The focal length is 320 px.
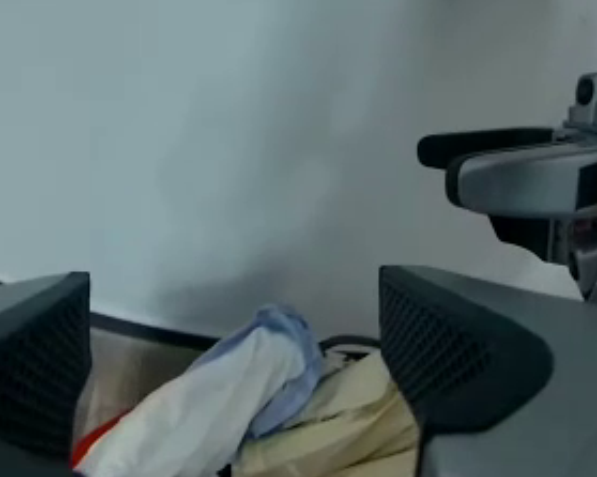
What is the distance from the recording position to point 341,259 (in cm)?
58.7

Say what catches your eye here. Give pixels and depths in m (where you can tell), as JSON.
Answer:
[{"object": "pale blue garment", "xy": [281, 341], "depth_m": 0.418}, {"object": "cream garment", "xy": [334, 460]}, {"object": "white garment", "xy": [167, 439]}]

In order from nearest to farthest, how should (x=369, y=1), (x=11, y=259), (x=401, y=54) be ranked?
1. (x=369, y=1)
2. (x=401, y=54)
3. (x=11, y=259)

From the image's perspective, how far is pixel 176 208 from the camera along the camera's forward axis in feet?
1.447

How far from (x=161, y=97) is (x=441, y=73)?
345 millimetres

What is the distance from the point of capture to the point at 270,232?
50.4 cm

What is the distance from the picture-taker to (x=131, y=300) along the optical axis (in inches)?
23.39

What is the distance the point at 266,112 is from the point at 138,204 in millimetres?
229

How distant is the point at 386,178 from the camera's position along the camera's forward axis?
46.8 cm

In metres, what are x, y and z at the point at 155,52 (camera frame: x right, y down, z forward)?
(-0.148, -0.188, 0.274)

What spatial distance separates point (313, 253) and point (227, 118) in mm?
284

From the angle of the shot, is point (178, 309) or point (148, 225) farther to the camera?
point (178, 309)

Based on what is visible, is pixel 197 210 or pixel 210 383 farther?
pixel 197 210

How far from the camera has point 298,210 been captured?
481 mm

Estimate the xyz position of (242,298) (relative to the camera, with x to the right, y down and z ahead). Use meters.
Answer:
(-0.101, 0.114, 0.628)

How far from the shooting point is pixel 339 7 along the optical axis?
0.278 meters

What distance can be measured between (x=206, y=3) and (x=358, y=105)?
21.6 cm

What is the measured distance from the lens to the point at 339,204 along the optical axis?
0.487 meters
